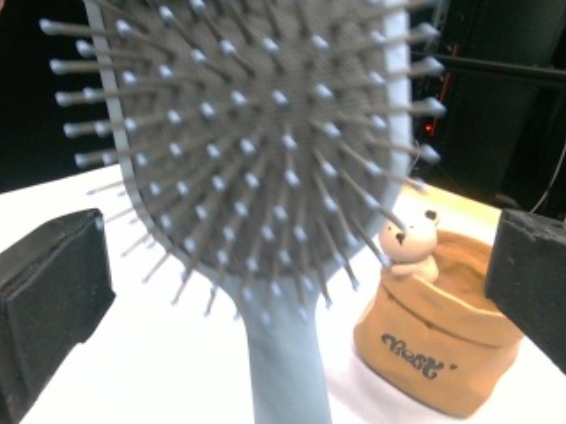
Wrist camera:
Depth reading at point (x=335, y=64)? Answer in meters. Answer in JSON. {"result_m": 0.072}
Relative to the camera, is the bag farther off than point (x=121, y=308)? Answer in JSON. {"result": false}
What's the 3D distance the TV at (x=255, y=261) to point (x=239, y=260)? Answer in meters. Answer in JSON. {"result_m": null}
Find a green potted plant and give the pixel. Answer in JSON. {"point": null}
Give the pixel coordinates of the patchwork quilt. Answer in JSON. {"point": null}
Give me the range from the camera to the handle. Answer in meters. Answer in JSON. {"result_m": 0.111}
